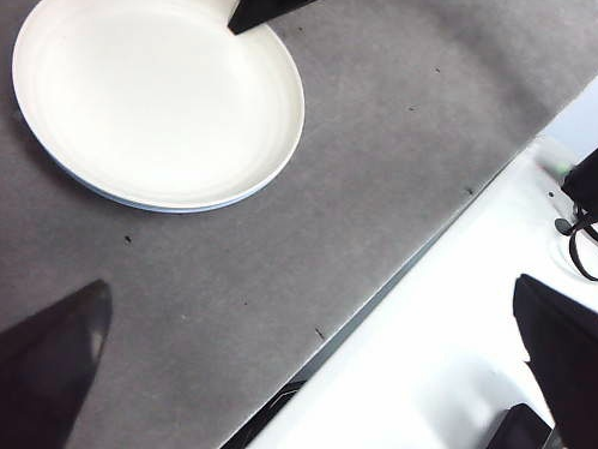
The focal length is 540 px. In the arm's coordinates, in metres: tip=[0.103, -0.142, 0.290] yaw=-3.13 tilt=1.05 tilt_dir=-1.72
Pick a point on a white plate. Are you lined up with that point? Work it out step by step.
White plate: pixel (155, 90)
Going straight down, the gripper lands: below the image
Error right in the image ≈ -0.075 m
Error up in the image ≈ 0.275 m
Image right, in the arm's axes = (cos(yaw), sin(yaw)) = (cos(-3.13), sin(-3.13)) = (-1.000, -0.012)
Image up, in the arm's axes = (-sin(yaw), cos(yaw)) = (0.012, -1.000)
Move = error right × image right + error up × image up = -0.075 × (-1.000, -0.012) + 0.275 × (0.012, -1.000) = (0.078, -0.274) m
Goal = tip + move = (0.103, -0.142) + (0.078, -0.274) = (0.181, -0.416) m
Distance to move = √(0.078² + (-0.274)²) = 0.285 m
Lined up (within 0.02 m)? 0.285 ≥ 0.02, so no
